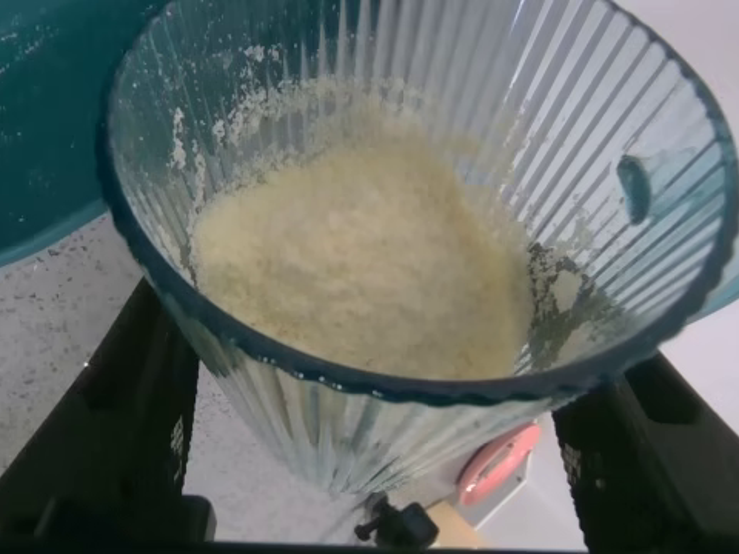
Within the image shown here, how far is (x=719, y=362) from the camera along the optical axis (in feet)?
1.676

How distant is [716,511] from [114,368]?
3.52 inches

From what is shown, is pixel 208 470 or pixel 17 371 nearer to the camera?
pixel 17 371

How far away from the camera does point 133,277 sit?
0.246 m

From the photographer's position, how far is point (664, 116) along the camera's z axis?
0.095 m

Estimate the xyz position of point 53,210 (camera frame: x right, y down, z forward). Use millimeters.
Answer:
(-88, -19, 131)

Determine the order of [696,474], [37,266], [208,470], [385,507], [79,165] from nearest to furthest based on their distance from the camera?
[696,474]
[79,165]
[37,266]
[208,470]
[385,507]

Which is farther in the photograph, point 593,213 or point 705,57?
point 705,57

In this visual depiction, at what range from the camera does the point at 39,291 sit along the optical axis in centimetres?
21.8

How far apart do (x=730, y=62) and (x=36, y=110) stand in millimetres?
387

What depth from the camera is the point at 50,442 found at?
6.7 centimetres

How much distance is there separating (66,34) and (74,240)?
9.1 cm

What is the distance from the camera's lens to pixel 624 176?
10.2 centimetres

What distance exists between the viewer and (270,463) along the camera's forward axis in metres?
0.442

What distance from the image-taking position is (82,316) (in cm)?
23.9

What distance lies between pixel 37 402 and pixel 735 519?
0.955 ft

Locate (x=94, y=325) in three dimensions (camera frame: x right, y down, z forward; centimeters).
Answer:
(-14.3, 2.5, 24.7)
